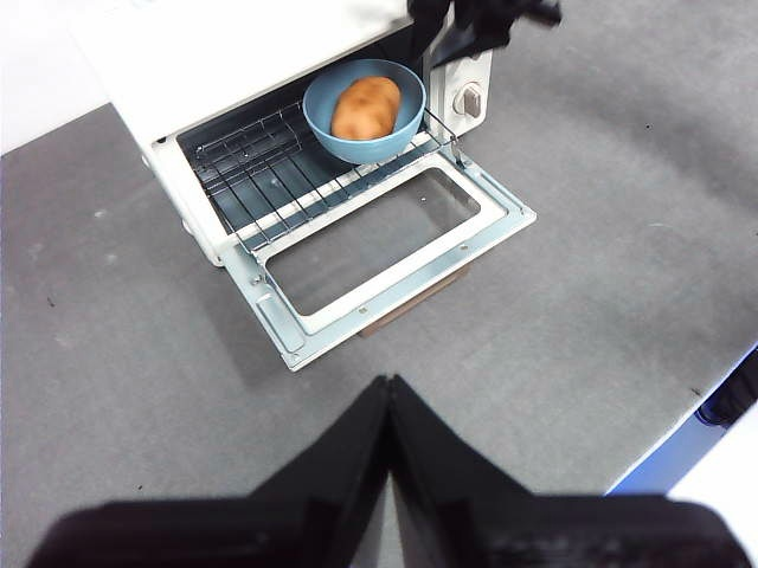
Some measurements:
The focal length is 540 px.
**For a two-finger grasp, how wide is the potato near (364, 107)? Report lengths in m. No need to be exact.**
It measures about 0.06 m.

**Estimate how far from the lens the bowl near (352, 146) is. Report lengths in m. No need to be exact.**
Around 0.51 m.

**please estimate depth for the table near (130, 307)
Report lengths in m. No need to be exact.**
Approximately 0.57 m.

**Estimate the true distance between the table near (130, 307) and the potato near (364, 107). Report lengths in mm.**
My estimate is 321 mm.

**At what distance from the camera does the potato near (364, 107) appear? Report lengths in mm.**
Looks like 520 mm.

